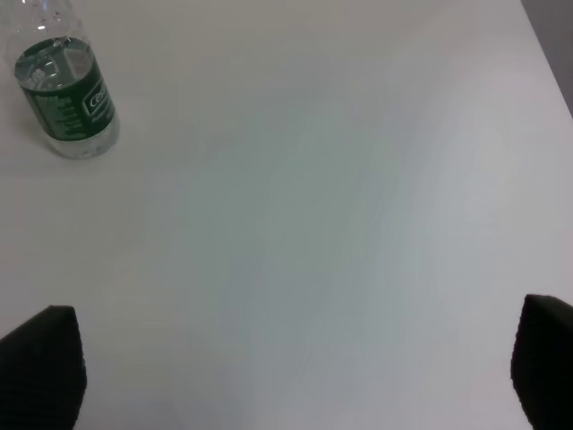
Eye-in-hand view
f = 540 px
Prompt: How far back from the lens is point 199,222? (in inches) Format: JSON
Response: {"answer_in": 16.1}

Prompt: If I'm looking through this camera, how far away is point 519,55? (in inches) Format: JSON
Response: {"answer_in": 20.7}

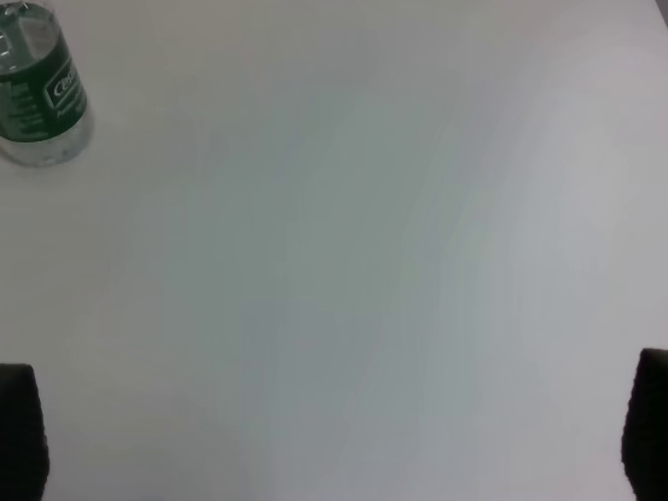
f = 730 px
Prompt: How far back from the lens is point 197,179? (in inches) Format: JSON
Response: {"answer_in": 17.2}

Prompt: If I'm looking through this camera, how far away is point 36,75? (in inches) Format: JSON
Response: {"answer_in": 15.3}

